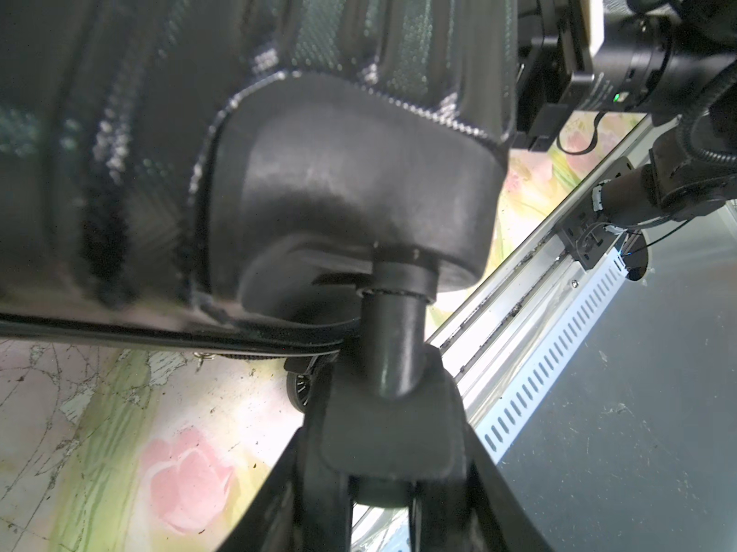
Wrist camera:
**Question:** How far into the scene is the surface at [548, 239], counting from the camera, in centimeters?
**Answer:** Its depth is about 38.2 cm.

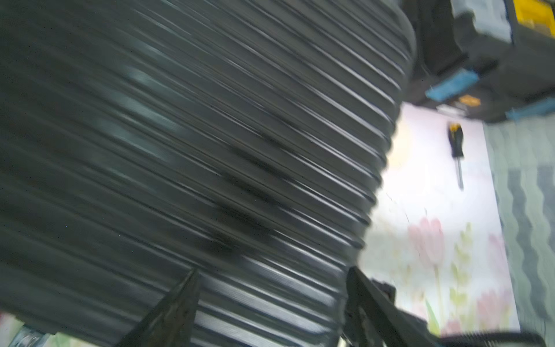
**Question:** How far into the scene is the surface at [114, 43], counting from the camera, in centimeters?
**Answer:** Its depth is about 14.6 cm.

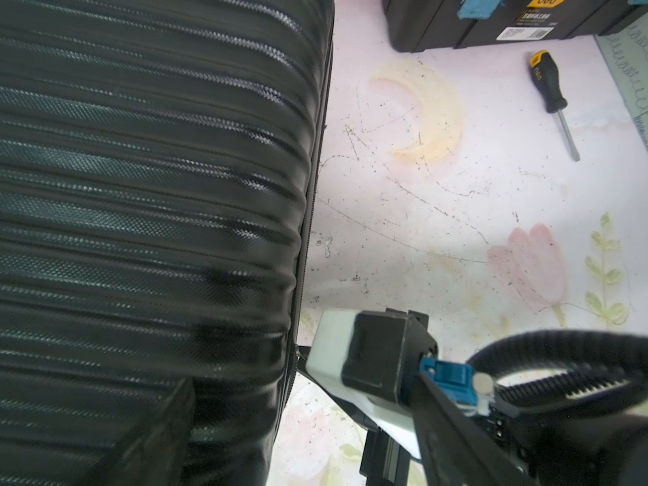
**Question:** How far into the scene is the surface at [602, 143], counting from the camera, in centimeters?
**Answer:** Its depth is about 42.2 cm.

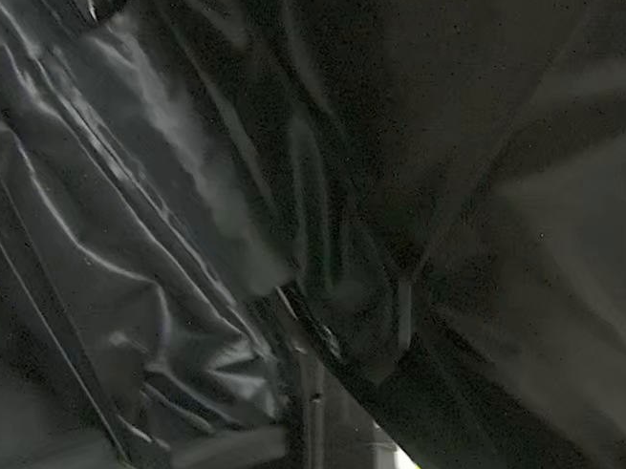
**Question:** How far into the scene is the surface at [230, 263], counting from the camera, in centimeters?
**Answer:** Its depth is about 45.2 cm.

